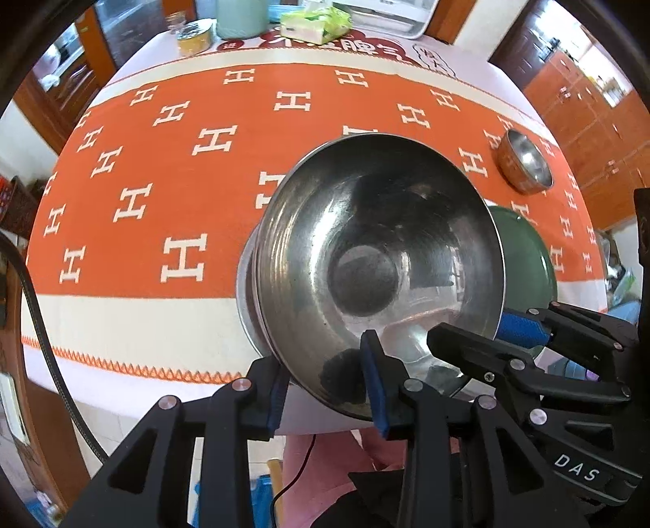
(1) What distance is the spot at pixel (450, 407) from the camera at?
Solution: Approximately 6.5 centimetres.
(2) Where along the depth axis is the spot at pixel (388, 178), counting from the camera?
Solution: The depth is 11.9 centimetres.
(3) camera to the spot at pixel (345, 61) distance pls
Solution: The spot at pixel (345, 61) sits about 31.5 centimetres away.
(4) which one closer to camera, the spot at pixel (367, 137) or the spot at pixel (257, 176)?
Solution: The spot at pixel (367, 137), it seems.
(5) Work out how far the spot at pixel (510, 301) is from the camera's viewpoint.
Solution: The camera is 21.0 centimetres from the spot at pixel (510, 301).
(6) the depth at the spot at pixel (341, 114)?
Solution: I'd estimate 27.4 centimetres.
